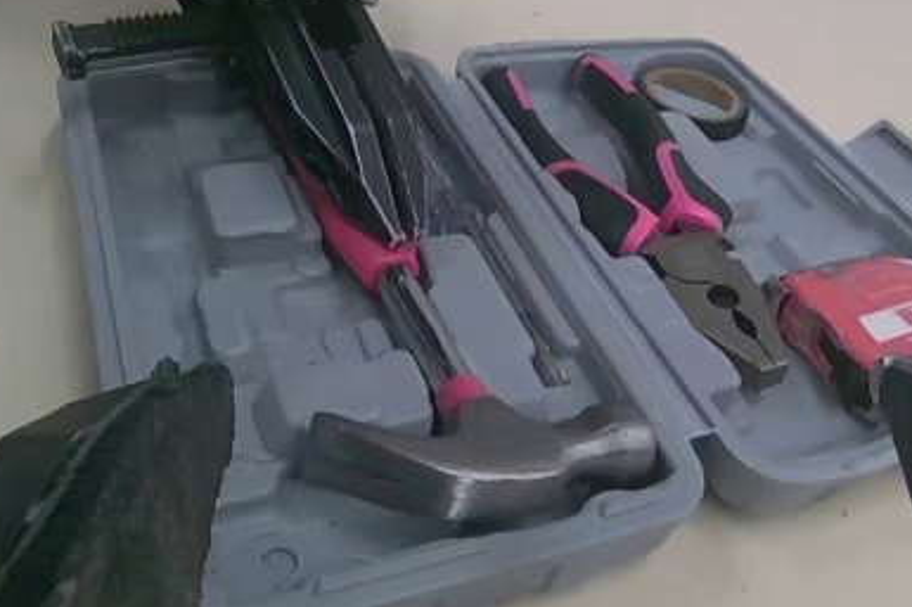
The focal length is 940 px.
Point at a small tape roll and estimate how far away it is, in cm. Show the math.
Position in the image: (666, 81)
Edges: (646, 69), (743, 124)
Size in pixels = sqrt((743 - 646)^2 + (124 - 69)^2) = 112 px
True size ≈ 4.3 cm
Depth = focal length * true size / size in pixels = 940 * 4.3 / 112 = 36.1 cm
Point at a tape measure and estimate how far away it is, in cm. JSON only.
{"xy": [851, 314], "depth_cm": 25.3}
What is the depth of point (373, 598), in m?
0.17
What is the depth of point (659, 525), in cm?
19.6
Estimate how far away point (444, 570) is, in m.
0.18
